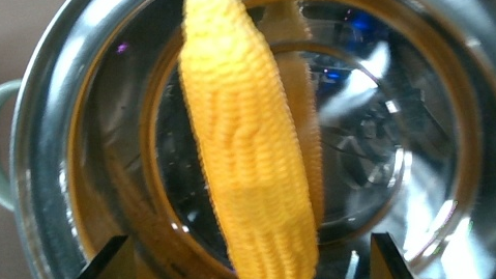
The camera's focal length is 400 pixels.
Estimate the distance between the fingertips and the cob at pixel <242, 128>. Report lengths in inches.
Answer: 2 in
